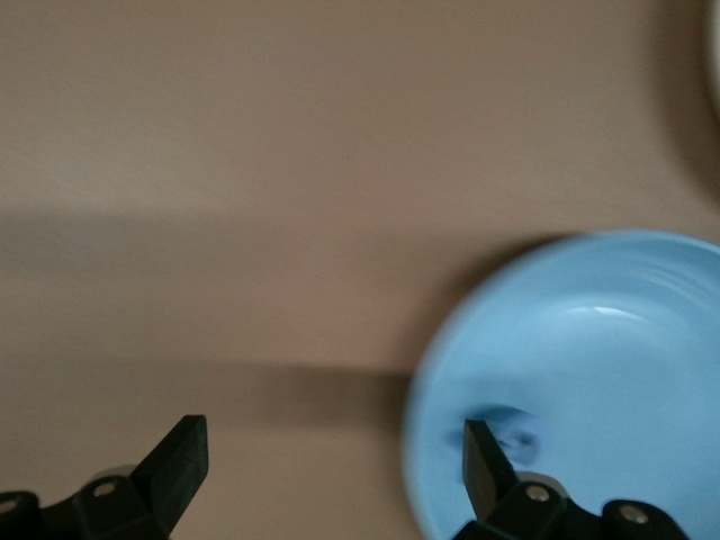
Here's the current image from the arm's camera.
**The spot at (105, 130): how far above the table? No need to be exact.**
It's 0 cm up.

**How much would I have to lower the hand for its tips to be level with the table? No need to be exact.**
The tips are 6 cm up.

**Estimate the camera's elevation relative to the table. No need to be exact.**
The camera is at 22 cm.

